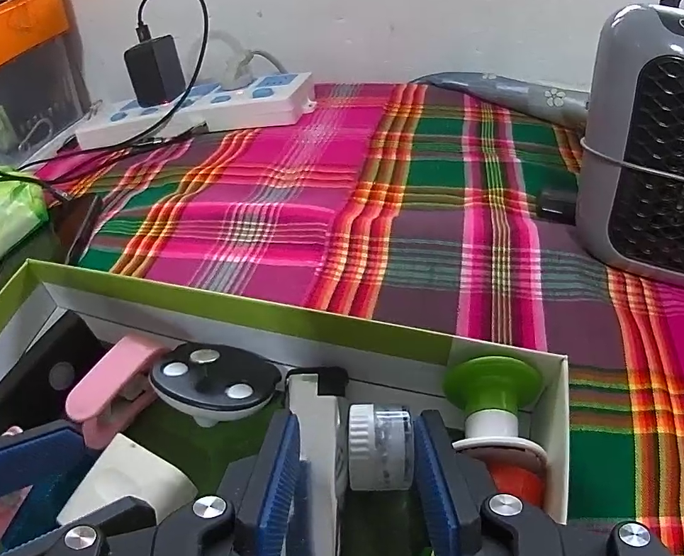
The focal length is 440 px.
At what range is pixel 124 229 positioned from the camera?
0.837 ft

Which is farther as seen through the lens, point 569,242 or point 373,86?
point 373,86

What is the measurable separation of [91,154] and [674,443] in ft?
1.645

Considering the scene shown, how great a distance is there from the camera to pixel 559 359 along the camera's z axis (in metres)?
0.119

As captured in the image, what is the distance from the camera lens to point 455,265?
200 millimetres

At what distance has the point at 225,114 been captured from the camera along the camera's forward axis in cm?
34.8

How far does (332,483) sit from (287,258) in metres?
0.123

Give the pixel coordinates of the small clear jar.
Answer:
(380,448)

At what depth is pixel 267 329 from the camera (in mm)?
149

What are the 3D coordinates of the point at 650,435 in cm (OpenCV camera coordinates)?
(11.5, 5.6, 12.4)

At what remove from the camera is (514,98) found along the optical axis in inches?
12.72

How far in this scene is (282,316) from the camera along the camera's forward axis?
14.4cm

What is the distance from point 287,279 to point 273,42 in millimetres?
340

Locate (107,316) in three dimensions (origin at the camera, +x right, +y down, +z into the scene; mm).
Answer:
(-109, 16, 181)

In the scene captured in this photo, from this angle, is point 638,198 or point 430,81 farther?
point 430,81

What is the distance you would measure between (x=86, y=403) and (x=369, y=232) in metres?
0.151

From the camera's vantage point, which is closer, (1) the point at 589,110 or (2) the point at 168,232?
(1) the point at 589,110

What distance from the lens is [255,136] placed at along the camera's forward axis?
335mm
